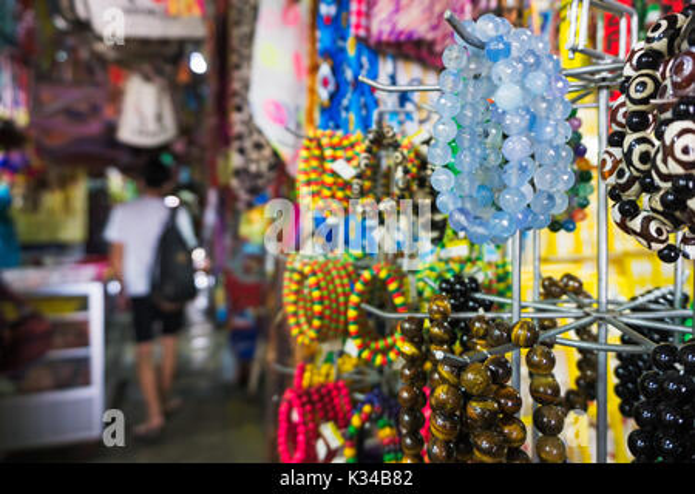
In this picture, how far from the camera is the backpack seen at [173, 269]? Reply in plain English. Roughly 10.6 ft.
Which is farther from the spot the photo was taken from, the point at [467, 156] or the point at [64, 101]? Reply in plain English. Farther: the point at [64, 101]
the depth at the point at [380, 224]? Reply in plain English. 7.3 ft, roughly.
